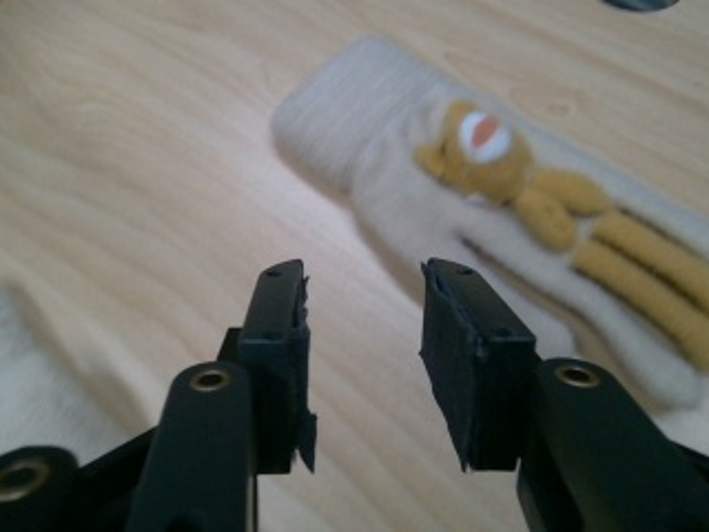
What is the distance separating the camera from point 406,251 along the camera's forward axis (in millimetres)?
196

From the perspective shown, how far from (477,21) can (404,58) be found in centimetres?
5.6

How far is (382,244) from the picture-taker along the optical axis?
0.668ft

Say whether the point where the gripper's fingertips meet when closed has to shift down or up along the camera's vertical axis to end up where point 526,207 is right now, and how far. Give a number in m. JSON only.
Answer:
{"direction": "up", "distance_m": 0.031}

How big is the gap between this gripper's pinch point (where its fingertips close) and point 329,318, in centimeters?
8.0

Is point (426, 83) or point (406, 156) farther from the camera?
point (426, 83)

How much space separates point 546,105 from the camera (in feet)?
0.752

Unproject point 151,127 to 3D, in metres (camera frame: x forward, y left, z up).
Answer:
(0.233, 0.101, 0.069)

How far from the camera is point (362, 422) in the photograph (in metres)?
0.175

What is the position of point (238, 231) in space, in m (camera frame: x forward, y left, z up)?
(0.207, 0.051, 0.015)

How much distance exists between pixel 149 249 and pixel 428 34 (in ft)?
0.575

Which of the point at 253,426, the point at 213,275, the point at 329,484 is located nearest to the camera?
the point at 253,426

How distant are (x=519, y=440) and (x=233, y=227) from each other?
0.520 ft

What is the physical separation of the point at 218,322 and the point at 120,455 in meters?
0.128

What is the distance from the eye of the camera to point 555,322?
7.40 inches

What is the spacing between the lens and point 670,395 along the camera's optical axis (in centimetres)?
17.7

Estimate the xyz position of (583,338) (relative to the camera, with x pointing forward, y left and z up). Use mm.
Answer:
(186, -86, -27)

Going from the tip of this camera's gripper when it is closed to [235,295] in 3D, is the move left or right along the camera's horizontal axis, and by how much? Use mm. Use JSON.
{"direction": "left", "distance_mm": 51}

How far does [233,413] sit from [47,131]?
0.778ft

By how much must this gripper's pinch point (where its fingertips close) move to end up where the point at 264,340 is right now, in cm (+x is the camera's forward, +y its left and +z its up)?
(-3.8, 1.6, -0.3)

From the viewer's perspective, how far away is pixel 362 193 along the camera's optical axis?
0.203 meters

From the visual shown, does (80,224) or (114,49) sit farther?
(114,49)

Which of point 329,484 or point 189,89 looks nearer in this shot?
point 329,484

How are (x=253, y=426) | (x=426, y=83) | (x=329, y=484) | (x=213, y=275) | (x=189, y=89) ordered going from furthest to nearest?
1. (x=189, y=89)
2. (x=426, y=83)
3. (x=213, y=275)
4. (x=329, y=484)
5. (x=253, y=426)

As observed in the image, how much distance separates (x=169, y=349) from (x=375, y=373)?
0.082 m

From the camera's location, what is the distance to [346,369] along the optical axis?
18.2 cm

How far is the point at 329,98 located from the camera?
21.3 cm
